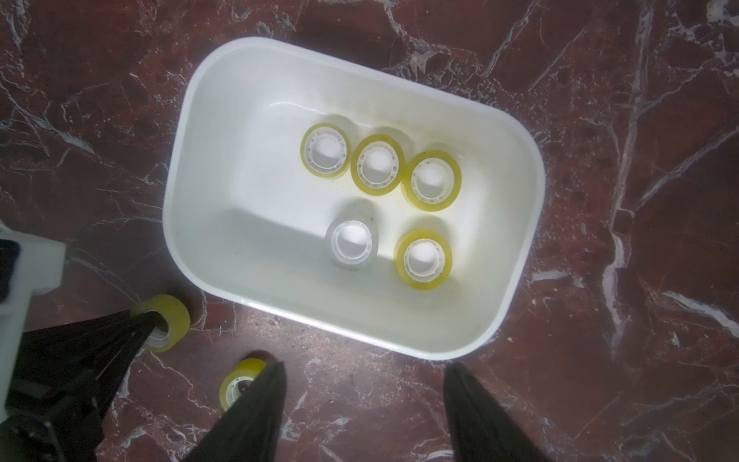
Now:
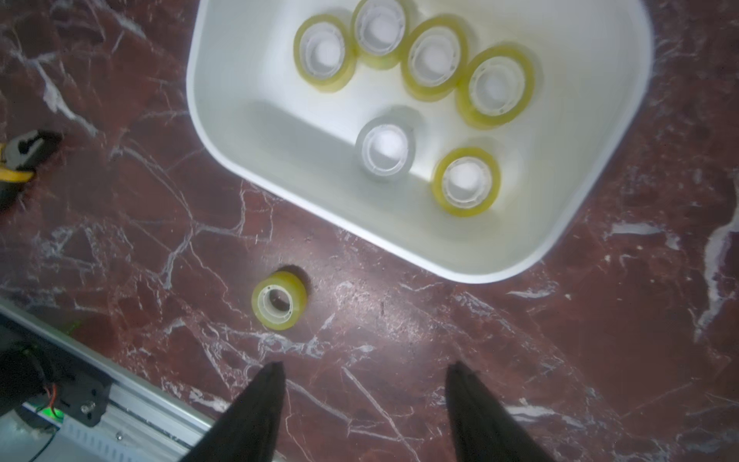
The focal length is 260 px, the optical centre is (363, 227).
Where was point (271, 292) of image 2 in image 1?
[240, 383]
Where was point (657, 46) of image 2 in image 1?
[535, 137]
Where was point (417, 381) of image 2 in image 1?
[394, 444]
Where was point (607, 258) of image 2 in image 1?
[534, 301]
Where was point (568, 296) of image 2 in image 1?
[510, 339]
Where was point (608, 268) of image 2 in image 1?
[536, 310]
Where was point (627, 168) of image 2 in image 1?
hidden
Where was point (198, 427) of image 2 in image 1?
out of view
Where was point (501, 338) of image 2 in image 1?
hidden
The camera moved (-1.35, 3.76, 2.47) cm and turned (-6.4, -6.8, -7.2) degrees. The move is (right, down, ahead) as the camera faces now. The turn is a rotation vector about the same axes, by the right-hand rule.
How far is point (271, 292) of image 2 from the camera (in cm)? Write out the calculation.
In image 1: (240, 383)
Lens distortion: small, but non-square pixels can throw off triangulation
Estimated depth: about 25.1 cm
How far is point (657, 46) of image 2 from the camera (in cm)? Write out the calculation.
In image 1: (535, 137)
Lens distortion: small, but non-square pixels can throw off triangulation
Estimated depth: about 17.7 cm
